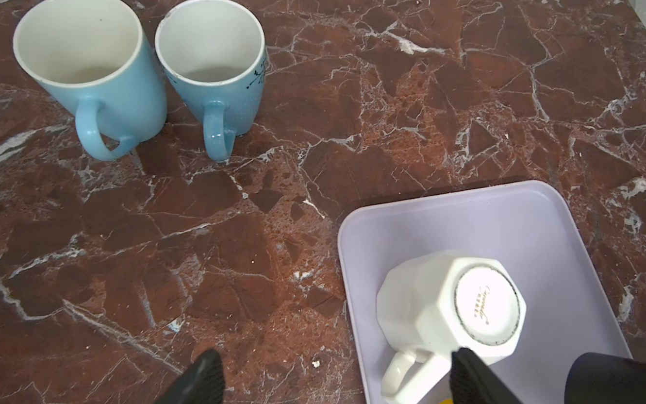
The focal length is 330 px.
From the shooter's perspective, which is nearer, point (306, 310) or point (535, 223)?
point (306, 310)

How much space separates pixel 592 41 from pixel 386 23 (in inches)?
13.05

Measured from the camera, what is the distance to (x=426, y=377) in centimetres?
23.2

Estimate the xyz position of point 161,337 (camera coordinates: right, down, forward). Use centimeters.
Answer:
(-13.4, 10.5, 28.6)

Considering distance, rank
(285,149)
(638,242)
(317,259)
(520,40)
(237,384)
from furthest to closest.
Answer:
1. (520,40)
2. (638,242)
3. (285,149)
4. (317,259)
5. (237,384)

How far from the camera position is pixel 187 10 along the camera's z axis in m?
0.267

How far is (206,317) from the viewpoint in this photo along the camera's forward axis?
0.966 feet

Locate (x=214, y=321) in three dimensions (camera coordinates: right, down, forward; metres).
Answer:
(-0.093, 0.096, 0.294)

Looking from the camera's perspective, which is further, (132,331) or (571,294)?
(571,294)

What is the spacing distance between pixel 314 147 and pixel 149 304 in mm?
205

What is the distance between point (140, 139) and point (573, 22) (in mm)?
623

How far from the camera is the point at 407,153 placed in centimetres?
36.8

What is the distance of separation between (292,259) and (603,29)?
1.913 ft

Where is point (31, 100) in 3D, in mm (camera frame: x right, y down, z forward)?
(-287, -95, 331)

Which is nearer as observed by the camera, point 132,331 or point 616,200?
point 132,331

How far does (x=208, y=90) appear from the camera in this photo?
247 mm

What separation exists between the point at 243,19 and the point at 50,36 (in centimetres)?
14.8

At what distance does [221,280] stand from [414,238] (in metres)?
0.192

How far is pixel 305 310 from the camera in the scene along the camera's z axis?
12.05 inches

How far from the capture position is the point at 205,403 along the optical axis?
8.7 cm

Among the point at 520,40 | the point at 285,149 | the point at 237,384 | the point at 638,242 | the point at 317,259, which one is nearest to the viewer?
the point at 237,384

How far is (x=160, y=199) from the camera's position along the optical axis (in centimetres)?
31.9

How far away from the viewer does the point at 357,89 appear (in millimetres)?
385
